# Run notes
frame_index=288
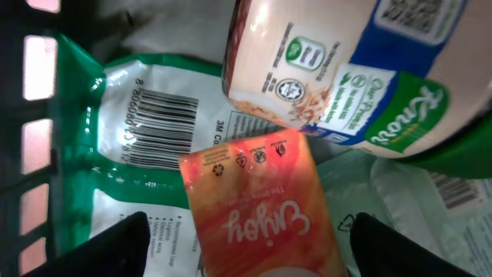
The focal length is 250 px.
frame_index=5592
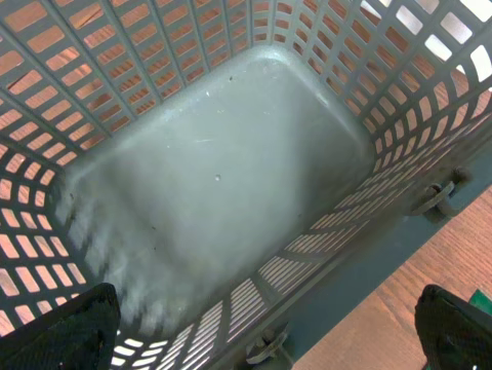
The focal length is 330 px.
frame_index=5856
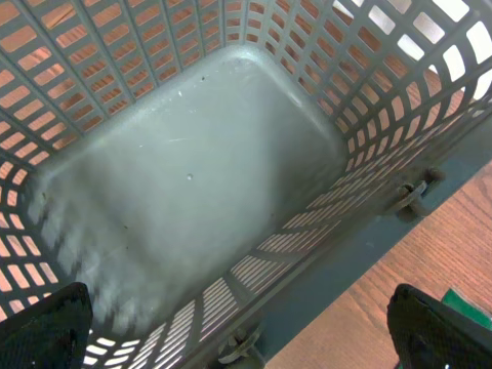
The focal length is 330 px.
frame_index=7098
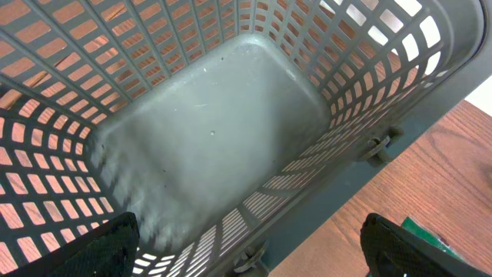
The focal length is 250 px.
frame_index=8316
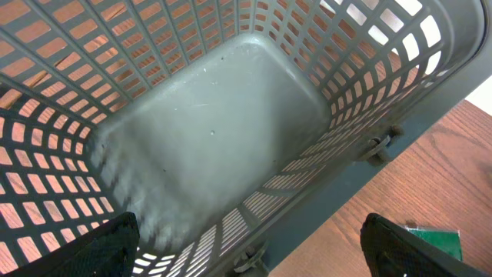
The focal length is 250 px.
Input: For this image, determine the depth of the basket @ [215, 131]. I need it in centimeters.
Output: 40.5 cm.
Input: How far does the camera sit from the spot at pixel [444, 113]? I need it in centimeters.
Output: 16.5 cm.
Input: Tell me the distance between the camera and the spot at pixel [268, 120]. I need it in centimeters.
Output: 41.4 cm.
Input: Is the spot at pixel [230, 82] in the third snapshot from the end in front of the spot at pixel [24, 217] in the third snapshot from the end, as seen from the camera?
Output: No.
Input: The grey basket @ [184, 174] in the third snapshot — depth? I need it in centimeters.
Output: 39.9 cm.
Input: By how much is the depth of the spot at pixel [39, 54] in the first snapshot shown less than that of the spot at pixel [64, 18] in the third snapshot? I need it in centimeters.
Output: 17.4 cm.
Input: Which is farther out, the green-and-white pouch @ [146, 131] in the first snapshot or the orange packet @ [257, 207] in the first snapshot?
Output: The green-and-white pouch.
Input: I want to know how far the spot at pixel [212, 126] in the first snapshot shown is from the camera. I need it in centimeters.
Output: 11.6 cm.
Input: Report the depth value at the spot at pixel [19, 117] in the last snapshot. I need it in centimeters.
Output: 26.4 cm.
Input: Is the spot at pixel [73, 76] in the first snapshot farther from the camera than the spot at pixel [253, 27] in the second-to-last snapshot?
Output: No.
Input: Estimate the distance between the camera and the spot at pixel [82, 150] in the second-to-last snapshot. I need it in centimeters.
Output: 36.6 cm.
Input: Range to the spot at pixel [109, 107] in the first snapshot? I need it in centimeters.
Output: 11.4 cm.
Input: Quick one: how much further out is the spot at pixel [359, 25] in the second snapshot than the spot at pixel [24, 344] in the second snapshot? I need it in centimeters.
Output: 26.6 cm.
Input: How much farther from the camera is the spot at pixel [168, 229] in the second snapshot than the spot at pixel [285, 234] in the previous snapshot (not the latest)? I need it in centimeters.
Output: 24.8 cm.
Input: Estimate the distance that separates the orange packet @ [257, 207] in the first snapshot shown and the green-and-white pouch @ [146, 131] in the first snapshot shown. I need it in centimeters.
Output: 6.3 cm.
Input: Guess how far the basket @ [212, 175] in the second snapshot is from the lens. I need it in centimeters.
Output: 40.4 cm.
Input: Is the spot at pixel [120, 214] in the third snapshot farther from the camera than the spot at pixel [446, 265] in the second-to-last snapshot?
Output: Yes.
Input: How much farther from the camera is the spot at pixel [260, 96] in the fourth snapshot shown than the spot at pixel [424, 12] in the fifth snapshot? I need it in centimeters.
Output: 18.7 cm.
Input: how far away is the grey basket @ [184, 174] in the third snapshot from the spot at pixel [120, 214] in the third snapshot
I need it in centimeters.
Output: 8.8 cm.
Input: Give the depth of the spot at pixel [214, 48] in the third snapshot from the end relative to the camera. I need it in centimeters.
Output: 42.3 cm.
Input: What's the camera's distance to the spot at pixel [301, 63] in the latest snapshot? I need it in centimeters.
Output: 41.1 cm.
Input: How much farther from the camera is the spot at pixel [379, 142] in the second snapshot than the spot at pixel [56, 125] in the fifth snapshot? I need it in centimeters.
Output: 7.4 cm.
